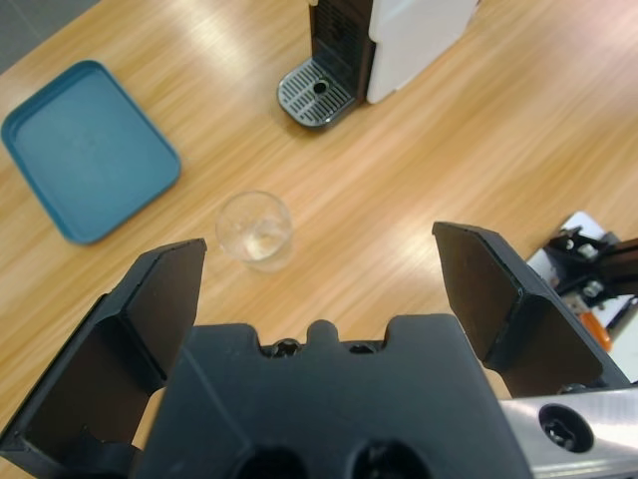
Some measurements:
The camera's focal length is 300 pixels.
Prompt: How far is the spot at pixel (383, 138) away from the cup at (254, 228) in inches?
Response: 8.0 inches or so.

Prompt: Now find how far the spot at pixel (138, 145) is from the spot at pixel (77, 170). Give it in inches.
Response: ~3.3 inches

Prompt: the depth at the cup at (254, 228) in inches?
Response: The cup at (254, 228) sits about 14.2 inches away.

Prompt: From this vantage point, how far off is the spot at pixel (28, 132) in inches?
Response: About 15.3 inches from the camera.

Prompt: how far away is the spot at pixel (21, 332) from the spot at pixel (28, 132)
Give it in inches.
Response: approx 10.5 inches

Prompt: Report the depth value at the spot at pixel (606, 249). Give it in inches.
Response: Close to 12.1 inches.

